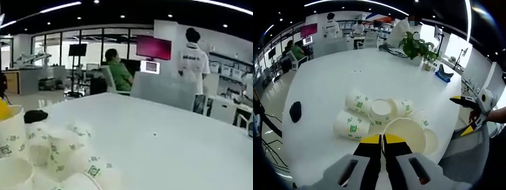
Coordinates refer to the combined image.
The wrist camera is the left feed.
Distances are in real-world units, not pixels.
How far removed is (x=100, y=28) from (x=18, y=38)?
2.550 metres

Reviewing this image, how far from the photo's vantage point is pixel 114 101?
106.3 centimetres

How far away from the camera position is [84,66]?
523.6cm

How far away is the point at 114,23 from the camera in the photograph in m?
5.368

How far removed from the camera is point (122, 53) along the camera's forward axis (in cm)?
537.0

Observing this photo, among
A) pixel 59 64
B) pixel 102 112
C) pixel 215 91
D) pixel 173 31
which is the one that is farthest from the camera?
pixel 59 64

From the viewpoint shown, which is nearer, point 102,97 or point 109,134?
point 109,134

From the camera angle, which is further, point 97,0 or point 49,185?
point 97,0

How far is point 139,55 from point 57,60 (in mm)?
3233

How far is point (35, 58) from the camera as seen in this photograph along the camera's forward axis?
15.426 feet

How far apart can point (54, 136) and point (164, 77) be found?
3.331ft

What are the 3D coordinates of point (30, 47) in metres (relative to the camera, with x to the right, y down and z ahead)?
(-2.864, -1.667, 5.146)

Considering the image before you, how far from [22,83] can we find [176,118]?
173.40 inches

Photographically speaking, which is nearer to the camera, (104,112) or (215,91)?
(104,112)

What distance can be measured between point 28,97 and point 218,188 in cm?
437.9

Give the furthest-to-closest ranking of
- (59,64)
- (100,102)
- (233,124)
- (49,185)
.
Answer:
(59,64) > (233,124) > (100,102) > (49,185)

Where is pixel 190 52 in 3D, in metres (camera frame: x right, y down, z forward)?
(0.880, -0.611, 2.335)

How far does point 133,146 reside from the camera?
50.2 cm

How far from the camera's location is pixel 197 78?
90.73 inches

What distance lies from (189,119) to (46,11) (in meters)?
4.905

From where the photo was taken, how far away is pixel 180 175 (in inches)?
15.14

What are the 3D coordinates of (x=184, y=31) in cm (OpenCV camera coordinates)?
(160.2, -172.6, 453.5)

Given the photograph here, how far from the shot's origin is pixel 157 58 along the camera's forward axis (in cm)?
305.9
